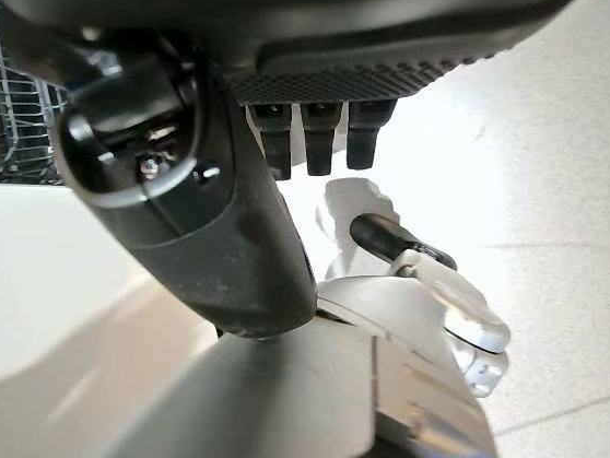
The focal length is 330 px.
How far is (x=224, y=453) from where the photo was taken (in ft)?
0.22

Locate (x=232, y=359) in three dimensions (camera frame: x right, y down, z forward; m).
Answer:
(-0.021, 0.037, 0.093)

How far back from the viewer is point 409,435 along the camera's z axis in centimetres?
9.0

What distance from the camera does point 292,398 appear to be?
0.09 metres

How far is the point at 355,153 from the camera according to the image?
176mm

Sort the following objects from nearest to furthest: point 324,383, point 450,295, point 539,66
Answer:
1. point 324,383
2. point 450,295
3. point 539,66

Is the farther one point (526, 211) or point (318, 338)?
point (526, 211)

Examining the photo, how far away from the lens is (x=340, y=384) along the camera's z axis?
0.10m

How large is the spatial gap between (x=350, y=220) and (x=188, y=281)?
0.59m

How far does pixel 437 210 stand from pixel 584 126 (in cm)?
27.1

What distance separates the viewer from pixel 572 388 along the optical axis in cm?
62.8

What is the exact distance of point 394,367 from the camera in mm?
113

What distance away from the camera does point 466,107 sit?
0.60m

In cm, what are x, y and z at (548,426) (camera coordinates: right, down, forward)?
(46.4, 37.9, 64.2)

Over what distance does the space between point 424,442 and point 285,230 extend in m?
0.07

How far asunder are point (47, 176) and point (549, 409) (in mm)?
951

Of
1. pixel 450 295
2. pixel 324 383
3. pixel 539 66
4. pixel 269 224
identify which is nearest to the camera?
pixel 269 224

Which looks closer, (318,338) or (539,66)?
(318,338)

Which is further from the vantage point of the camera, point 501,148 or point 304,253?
point 501,148

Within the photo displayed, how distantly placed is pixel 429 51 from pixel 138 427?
96 mm

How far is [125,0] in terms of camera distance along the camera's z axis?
1.53 inches

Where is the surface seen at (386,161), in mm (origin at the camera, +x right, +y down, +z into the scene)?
(153, -128, 630)

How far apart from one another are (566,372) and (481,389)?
0.54 m
